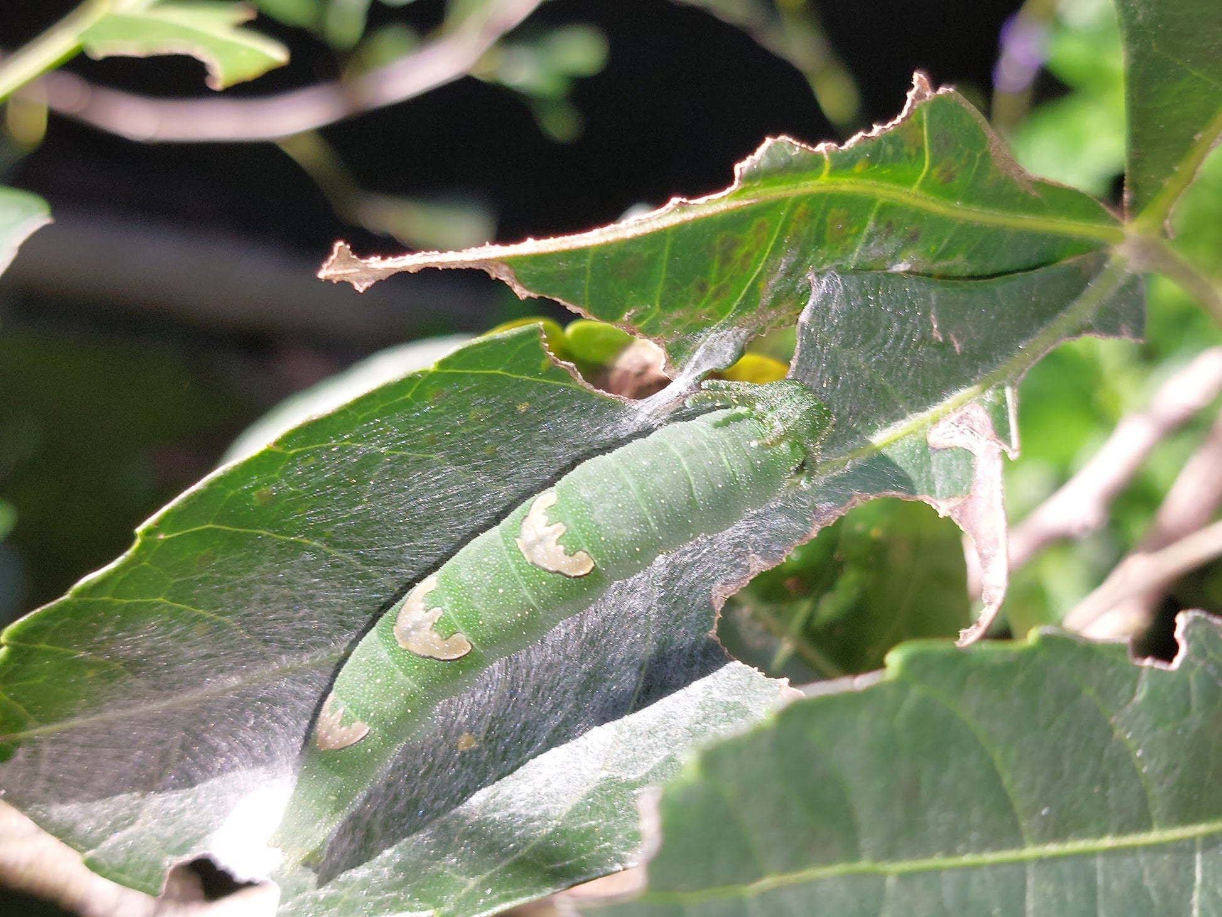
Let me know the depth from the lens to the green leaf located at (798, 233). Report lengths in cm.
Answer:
Looks like 8.8 centimeters.
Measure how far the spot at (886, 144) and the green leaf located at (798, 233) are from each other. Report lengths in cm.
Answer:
They're about 0.8 centimeters apart.
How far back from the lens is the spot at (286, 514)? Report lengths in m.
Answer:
Depth: 0.086 meters.
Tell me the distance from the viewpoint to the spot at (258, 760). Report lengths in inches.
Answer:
It's about 3.6 inches away.
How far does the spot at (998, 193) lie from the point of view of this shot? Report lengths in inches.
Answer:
The camera is 3.6 inches from the spot at (998, 193).
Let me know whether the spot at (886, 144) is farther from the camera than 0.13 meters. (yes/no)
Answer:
No
